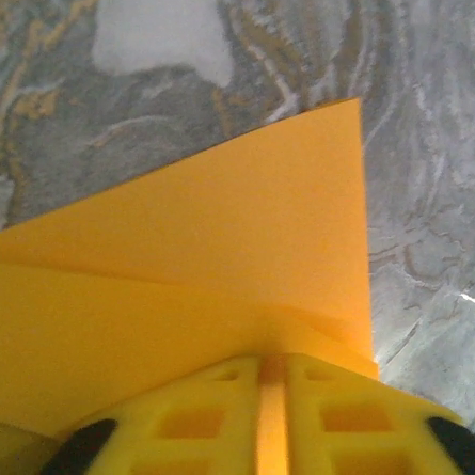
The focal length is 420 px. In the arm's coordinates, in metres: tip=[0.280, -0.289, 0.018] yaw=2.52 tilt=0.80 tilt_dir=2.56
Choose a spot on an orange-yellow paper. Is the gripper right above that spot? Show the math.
Orange-yellow paper: pixel (254, 219)
Spot straight below the gripper: (269, 377)
Error right in the image ~ -0.002 m
Error up in the image ~ 0.039 m
Image right, in the arm's axes = (cos(yaw), sin(yaw)) = (cos(2.52), sin(2.52)) = (-0.813, 0.582)
Image up, in the arm's axes = (-sin(yaw), cos(yaw)) = (-0.582, -0.813)
Move = error right * image right + error up * image up = -0.002 * (-0.813, 0.582) + 0.039 * (-0.582, -0.813) = (-0.021, -0.033) m
New position = tip + move = (0.280, -0.289) + (-0.021, -0.033) = (0.259, -0.322) m
Length of the move = sqrt((-0.021)**2 + (-0.033)**2) = 0.039 m
Lined up (within 0.02 m)? 0.039 >= 0.02, so no
